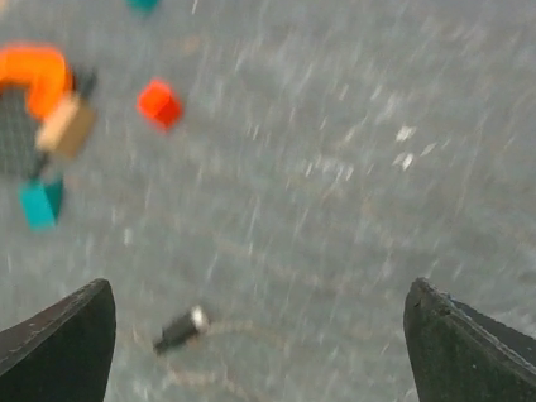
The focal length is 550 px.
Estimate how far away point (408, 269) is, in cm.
35.6
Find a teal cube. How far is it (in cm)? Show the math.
Position in the image: (42, 194)
Opposite edges: (41, 182), (41, 230)
Size in the image = 230 − 182 = 48 px
True size ≈ 4.1 cm
Depth = focal length × true size / size in the image = 550 × 4.1 / 48 = 47.0 cm
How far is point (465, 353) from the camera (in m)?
0.105
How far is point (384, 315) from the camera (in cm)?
34.7
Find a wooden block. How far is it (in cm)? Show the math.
Position in the image: (65, 130)
Opposite edges: (52, 153), (81, 100)
Size in the image = √((81 − 52)² + (153 − 100)²) = 60 px
True size ≈ 5.5 cm
Depth = focal length × true size / size in the image = 550 × 5.5 / 60 = 50.4 cm
